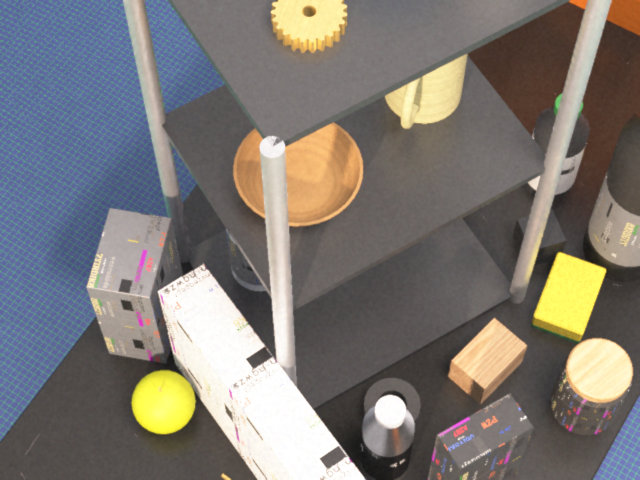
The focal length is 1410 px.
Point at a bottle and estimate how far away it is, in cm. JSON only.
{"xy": [387, 440], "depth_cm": 140.6}
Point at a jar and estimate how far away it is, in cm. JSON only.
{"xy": [591, 386], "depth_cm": 144.9}
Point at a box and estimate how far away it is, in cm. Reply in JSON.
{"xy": [134, 283], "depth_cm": 143.4}
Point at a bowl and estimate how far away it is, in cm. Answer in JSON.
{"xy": [309, 174], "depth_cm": 134.5}
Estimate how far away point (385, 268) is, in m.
1.62
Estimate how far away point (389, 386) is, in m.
1.55
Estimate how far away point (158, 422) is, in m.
1.50
